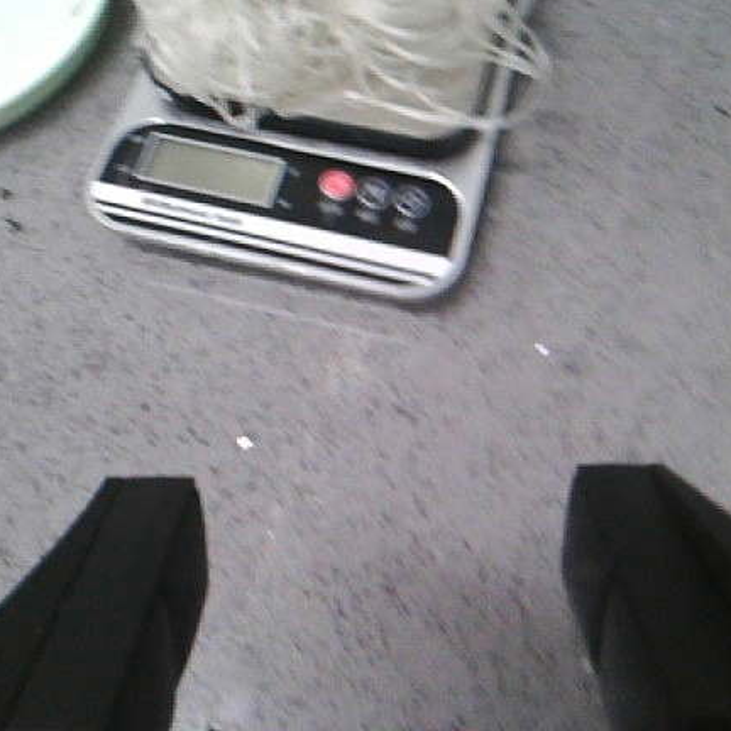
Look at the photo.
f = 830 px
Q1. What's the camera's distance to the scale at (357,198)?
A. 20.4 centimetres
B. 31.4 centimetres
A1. B.

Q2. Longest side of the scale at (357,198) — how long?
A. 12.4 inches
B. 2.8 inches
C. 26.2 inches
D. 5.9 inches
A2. D.

